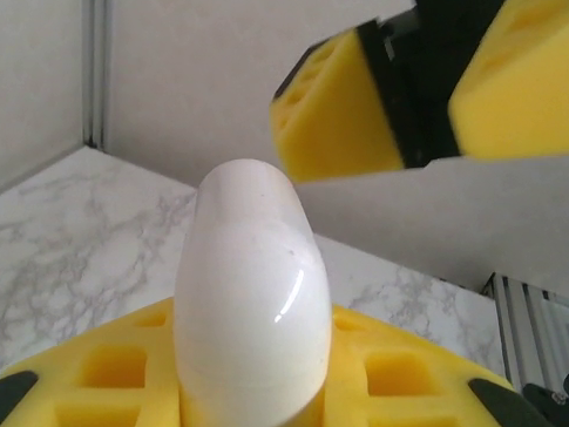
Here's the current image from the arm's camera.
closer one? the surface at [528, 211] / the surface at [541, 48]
surface at [541, 48]
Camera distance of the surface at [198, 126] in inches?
31
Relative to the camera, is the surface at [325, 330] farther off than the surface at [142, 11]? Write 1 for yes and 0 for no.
0
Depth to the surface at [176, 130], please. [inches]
31
